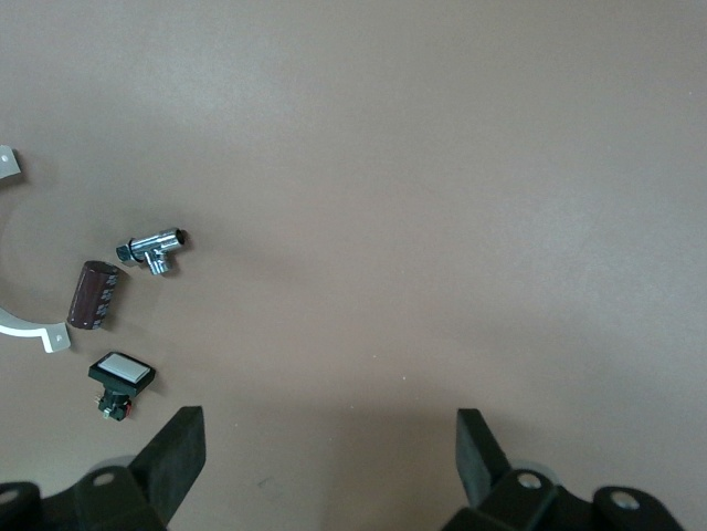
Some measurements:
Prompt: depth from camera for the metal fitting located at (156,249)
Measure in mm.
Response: 391 mm from the camera.

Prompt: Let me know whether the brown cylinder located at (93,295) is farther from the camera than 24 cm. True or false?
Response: True

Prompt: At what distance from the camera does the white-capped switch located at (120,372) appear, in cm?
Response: It's 40.4 cm away.

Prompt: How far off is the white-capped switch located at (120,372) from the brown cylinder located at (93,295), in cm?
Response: Around 7.6 cm.

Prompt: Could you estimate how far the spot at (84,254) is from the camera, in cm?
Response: The camera is 41.6 cm from the spot at (84,254).

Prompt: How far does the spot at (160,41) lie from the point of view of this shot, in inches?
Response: 14.9 in.

